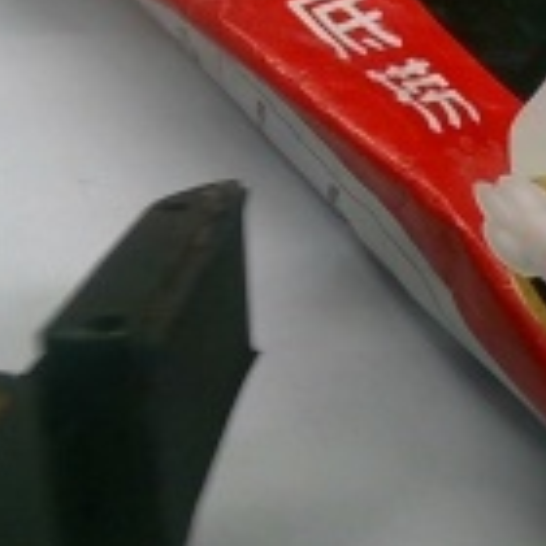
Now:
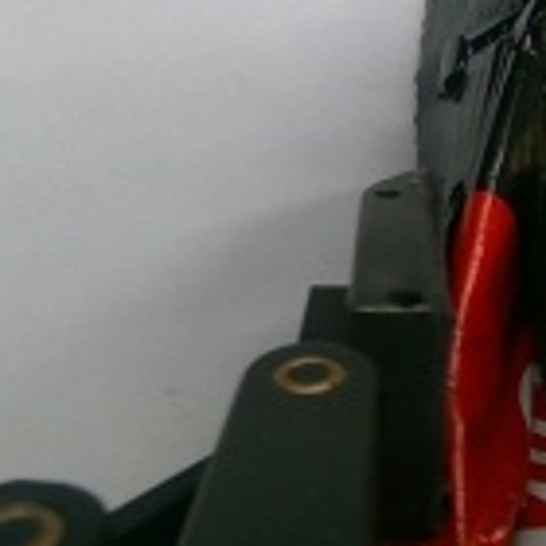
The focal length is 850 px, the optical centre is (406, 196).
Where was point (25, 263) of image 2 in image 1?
[4, 102]
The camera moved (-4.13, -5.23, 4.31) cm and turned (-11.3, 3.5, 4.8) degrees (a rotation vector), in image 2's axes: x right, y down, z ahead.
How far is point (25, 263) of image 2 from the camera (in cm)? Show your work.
In image 1: (4, 102)
Lens distortion: small
Without the rotation = (4, 102) rotated by (11.3, -3.5, -4.8) degrees = (-93, -40)
Shift in y = -40 - 263 = -303 px
Pixels from centre = -40 - 196 = -236 px
Depth = (focal length * move down - pixels from centre * move ahead) / shift = (850 * (-5.23) - (-236) * 4.31) / (-303) = (-4445.5 - (-1017.16)) / (-303) = -3428.34 / (-303) = 11.3 cm
